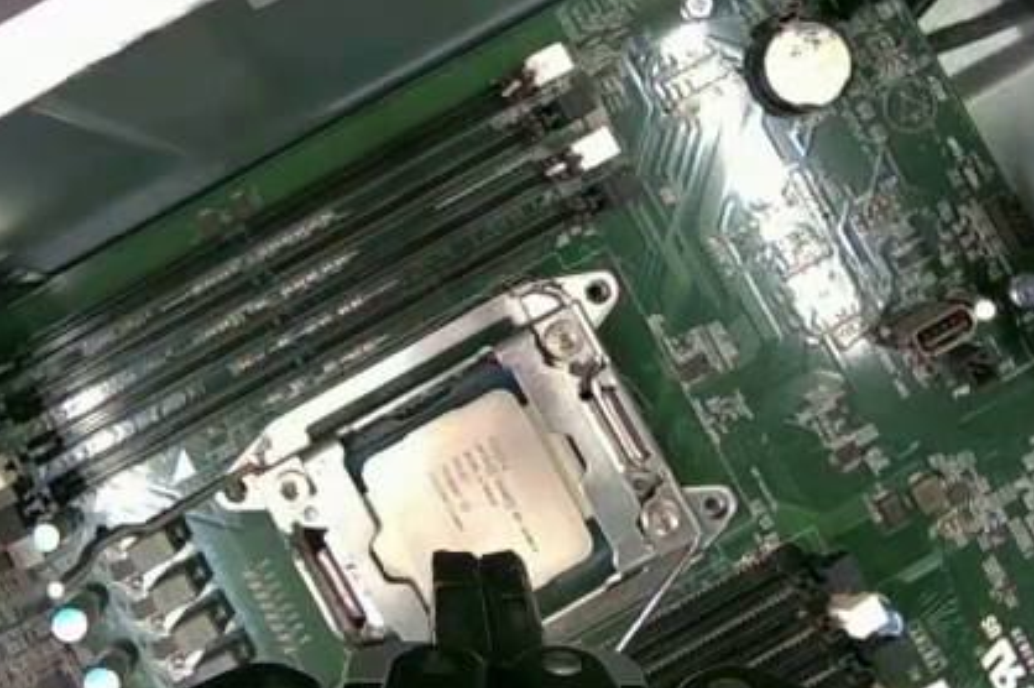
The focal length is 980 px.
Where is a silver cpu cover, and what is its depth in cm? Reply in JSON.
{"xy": [491, 436], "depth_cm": 21.5}
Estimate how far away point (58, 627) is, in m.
0.214
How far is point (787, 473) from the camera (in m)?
0.223
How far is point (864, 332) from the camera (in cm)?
22.5
